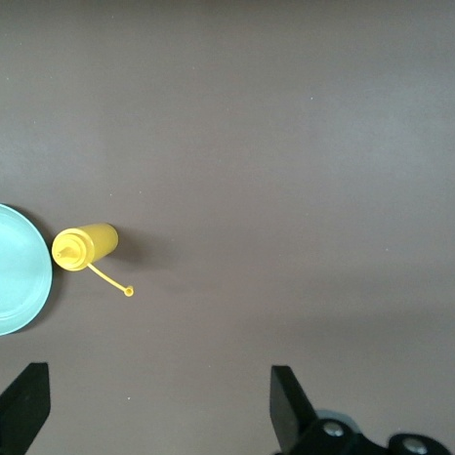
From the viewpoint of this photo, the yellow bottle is 41.0cm away.
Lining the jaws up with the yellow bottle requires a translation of 10.4cm to the left and 1.9cm up.
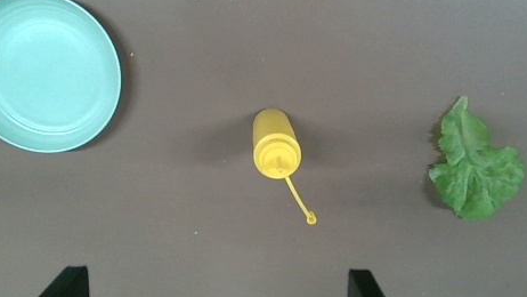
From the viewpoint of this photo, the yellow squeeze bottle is 43.0cm away.
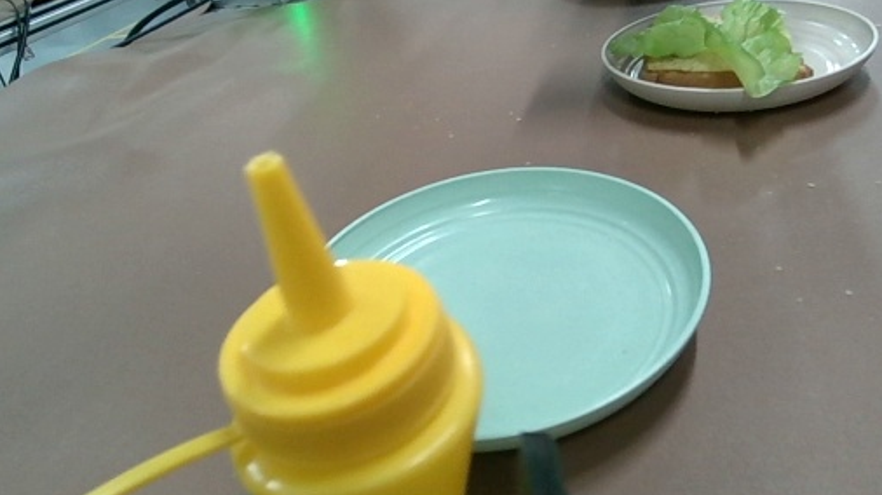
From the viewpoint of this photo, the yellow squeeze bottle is 9.8cm away.
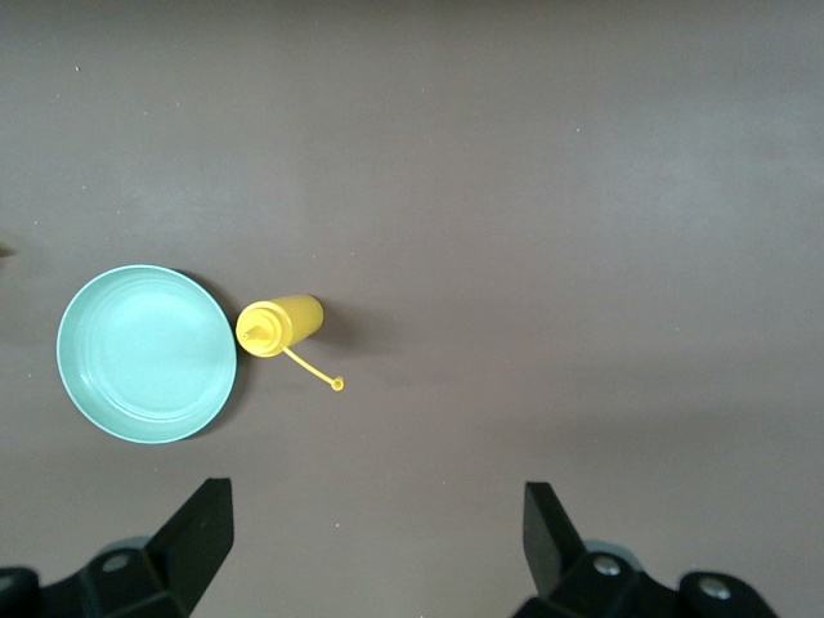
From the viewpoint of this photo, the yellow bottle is 40.7cm away.
